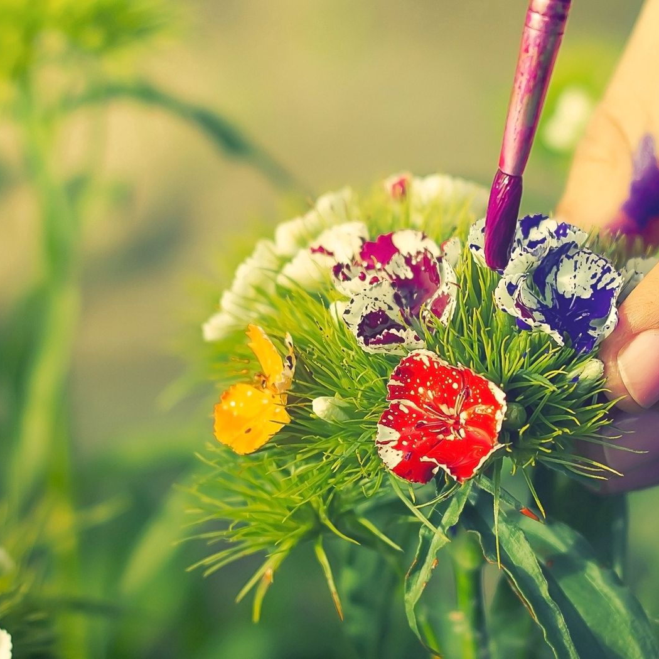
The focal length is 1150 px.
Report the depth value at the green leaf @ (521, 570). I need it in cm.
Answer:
Depth: 19.1 centimeters.
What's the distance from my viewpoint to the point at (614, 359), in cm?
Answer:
The camera is 19.3 centimeters from the point at (614, 359).
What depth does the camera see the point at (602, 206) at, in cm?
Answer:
It's about 26.5 centimeters away.
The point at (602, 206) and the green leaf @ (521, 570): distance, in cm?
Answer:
~10.4 centimeters
